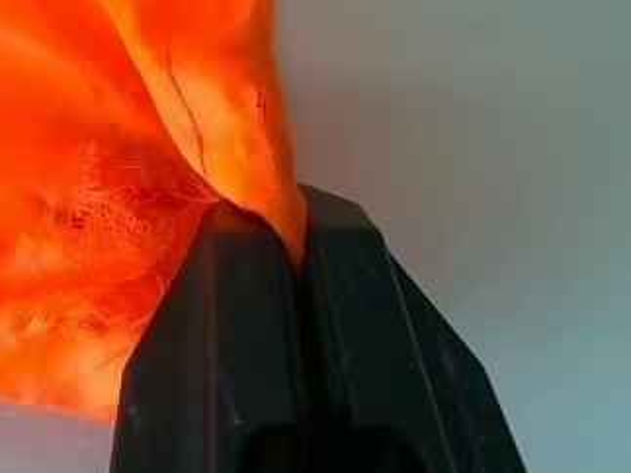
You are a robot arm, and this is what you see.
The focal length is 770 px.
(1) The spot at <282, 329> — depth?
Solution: 7.0 cm.
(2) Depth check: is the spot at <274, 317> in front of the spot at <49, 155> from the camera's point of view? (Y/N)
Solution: Y
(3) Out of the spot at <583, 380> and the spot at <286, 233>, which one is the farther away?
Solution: The spot at <583, 380> lies farther out.
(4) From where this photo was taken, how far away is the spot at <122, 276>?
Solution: That's 10.8 cm.
